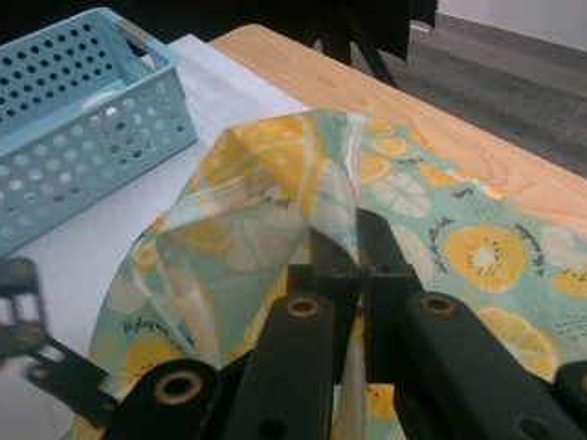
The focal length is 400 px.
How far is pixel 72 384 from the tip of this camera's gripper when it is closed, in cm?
10.9

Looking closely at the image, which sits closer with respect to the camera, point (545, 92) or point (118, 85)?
point (118, 85)

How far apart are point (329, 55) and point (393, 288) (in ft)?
5.060

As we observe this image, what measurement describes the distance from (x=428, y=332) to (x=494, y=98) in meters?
1.509

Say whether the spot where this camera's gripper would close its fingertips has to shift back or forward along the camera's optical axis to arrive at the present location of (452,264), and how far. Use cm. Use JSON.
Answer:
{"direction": "forward", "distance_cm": 12.4}

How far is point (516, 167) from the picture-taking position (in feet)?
1.079

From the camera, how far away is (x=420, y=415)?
0.066 meters

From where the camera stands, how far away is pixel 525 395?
0.165 ft

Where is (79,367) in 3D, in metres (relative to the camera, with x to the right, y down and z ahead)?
(-0.077, 0.053, 0.146)

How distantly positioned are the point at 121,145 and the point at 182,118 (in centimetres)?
5.9

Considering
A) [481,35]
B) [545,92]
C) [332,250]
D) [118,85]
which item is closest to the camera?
[332,250]

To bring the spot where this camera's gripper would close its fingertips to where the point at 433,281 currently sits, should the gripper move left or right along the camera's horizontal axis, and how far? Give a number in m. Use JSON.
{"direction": "right", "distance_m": 0.066}

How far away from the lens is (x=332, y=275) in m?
0.081

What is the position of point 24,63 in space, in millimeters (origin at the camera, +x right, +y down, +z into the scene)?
(-289, -169, 436)

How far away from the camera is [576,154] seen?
1118 mm

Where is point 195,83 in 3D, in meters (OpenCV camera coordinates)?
(-0.114, -0.160, 0.469)

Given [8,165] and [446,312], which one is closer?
[446,312]

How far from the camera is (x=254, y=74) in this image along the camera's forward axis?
0.463m

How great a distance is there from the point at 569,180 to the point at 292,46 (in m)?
0.373

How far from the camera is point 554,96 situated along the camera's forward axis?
129.1 cm

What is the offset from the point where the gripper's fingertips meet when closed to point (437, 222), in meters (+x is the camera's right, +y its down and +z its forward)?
(0.082, -0.007, 0.147)

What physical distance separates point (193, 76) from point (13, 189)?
0.808 ft

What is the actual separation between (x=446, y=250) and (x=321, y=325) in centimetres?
20.0

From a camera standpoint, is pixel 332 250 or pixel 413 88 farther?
pixel 413 88

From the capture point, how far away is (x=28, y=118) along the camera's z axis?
46.4 cm

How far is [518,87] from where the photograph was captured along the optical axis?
1.355m

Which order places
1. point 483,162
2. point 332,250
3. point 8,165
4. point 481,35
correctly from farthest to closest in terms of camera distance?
1. point 481,35
2. point 483,162
3. point 8,165
4. point 332,250
